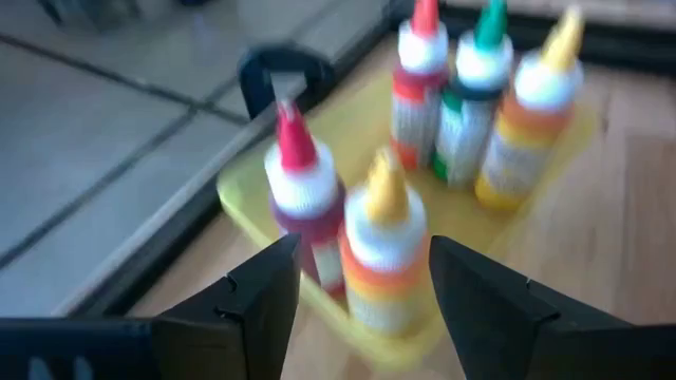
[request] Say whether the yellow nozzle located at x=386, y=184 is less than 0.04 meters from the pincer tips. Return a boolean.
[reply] true
